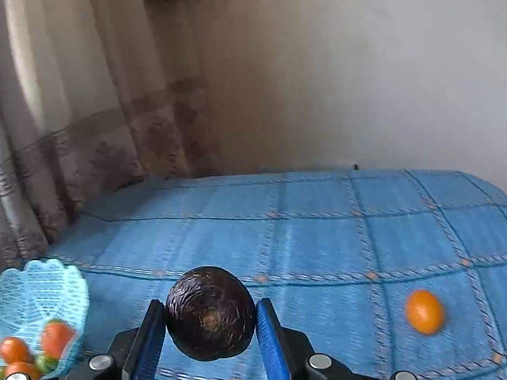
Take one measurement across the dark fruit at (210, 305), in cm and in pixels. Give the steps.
Actual size ≈ 3.9 cm
Opposite edges: (210, 266), (210, 360)
Size in the image = 360 - 266 = 94 px
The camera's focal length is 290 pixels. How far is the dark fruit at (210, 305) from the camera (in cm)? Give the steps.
Depth = focal length × actual size / size in the image = 290 × 3.9 / 94 = 12.0 cm
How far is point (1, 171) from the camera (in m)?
0.329
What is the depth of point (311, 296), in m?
0.283
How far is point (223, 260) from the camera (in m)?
0.356
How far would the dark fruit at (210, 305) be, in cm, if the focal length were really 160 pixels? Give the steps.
Depth = focal length × actual size / size in the image = 160 × 3.9 / 94 = 6.6 cm
